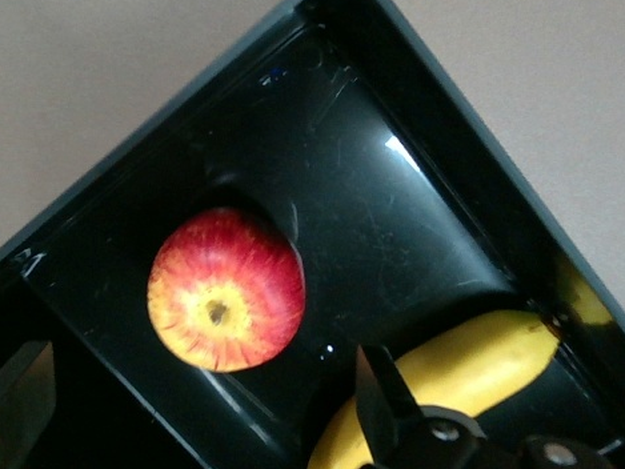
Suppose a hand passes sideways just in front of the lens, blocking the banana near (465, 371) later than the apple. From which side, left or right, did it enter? Left.
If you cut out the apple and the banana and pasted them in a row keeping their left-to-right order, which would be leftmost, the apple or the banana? The apple.
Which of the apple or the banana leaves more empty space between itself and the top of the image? The banana.
